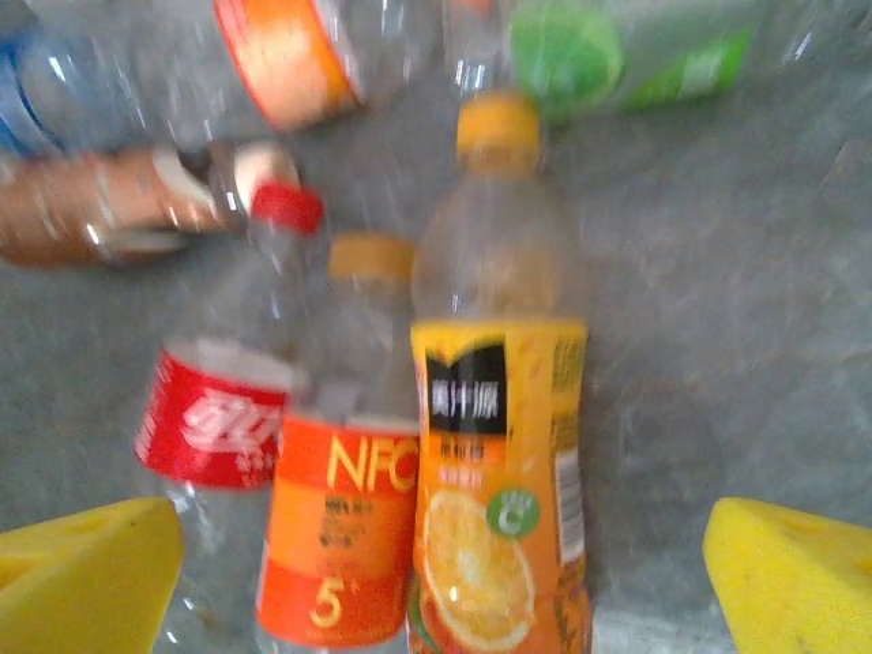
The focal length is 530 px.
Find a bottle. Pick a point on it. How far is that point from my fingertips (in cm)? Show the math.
Where the fingertips would meet: pixel (443, 522), depth ≈ 9.3 cm
Bottle: pixel (497, 273), depth ≈ 17.4 cm
Forward = object depth - fingertip depth = 17.4 - 9.3 = 8.1 cm
Right of the fingertips ≈ 1.8 cm
Down from the fingertips ≈ -5.1 cm
Straight-line distance = √(forward² + right² + down²) = √(8.1² + 1.8² + (-5.1)²) = 9.7 cm
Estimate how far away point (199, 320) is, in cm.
23.2
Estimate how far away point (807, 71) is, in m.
0.194
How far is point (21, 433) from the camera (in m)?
0.330
